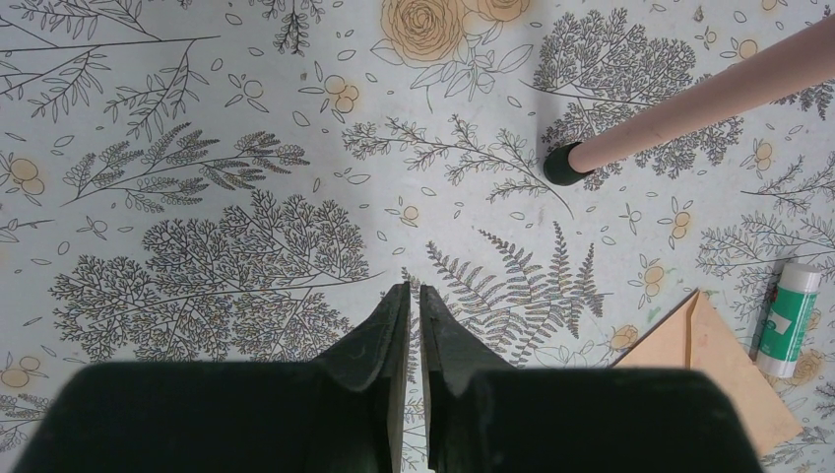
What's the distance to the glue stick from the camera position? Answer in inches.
Depth: 10.3 inches.
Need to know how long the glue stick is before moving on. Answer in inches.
It measures roughly 3.0 inches.
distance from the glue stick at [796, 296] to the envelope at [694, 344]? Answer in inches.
It comes to 2.6 inches.
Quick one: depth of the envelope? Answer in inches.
About 10.6 inches.
